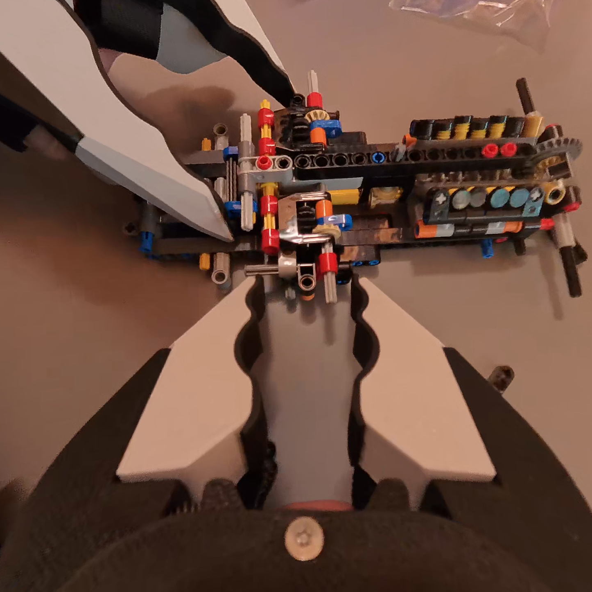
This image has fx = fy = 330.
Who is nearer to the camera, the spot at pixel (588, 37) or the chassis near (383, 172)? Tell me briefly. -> The chassis near (383, 172) is in front.
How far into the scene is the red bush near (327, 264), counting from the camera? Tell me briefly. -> 5.5 inches, roughly.
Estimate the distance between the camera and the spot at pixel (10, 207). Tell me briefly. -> Close to 7.0 inches.
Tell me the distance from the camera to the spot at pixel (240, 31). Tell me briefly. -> Approximately 5.8 inches.
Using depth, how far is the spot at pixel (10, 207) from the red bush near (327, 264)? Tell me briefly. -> I get 6.6 inches.
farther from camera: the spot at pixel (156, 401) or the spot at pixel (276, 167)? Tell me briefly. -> The spot at pixel (276, 167) is the farther one.
